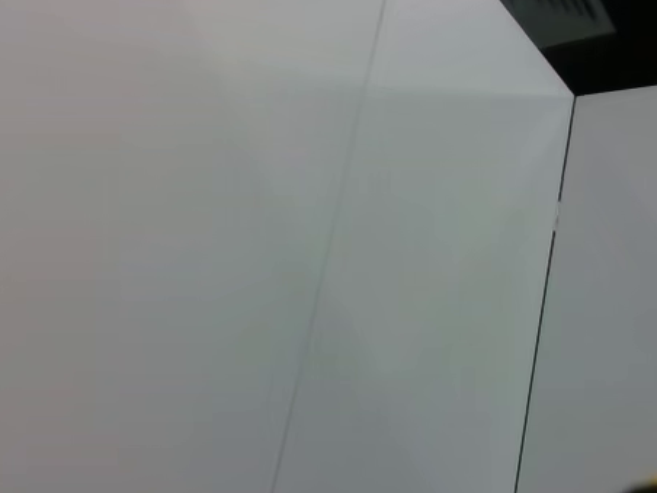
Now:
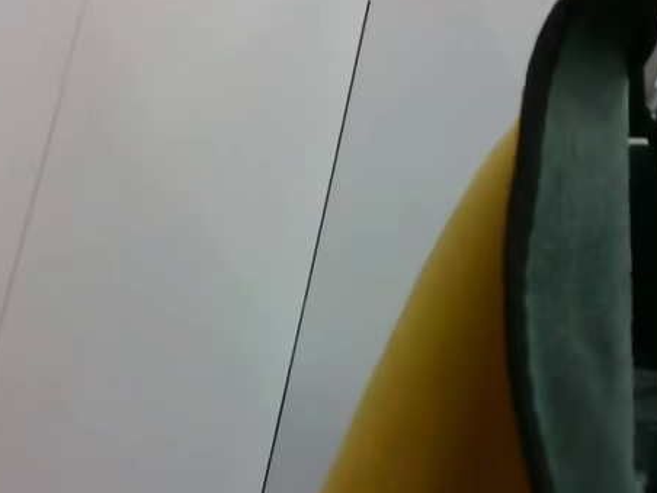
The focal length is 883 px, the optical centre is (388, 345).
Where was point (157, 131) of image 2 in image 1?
[376, 383]
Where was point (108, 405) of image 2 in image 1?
out of view
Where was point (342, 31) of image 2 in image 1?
[530, 261]
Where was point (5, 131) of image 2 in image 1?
[258, 408]
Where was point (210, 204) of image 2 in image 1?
[422, 437]
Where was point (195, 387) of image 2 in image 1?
out of view
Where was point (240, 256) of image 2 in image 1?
[451, 480]
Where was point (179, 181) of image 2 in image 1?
[395, 422]
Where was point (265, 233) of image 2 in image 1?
[472, 455]
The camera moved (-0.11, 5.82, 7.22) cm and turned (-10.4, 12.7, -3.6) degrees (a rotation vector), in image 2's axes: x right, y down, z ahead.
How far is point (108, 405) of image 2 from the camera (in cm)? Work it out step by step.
Match in image 1: out of view, so can't triangulate
Estimated depth ~ 74.1 cm
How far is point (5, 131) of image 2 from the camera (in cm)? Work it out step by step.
Match in image 1: (258, 408)
Lens distortion: small
Corrected for the turn = (258, 408) rotated by (10.4, -12.7, 3.6) degrees = (47, 230)
Shift in y = 230 - 131 = 99 px
Pixels from centre = 230 - 345 = -115 px
Depth = (focal length * move down - pixels from centre * move ahead) / shift = (883 * 5.82 - (-115) * 7.22) / 99 = (5139.06 - (-830.3)) / 99 = 5969.36 / 99 = 60.3 cm
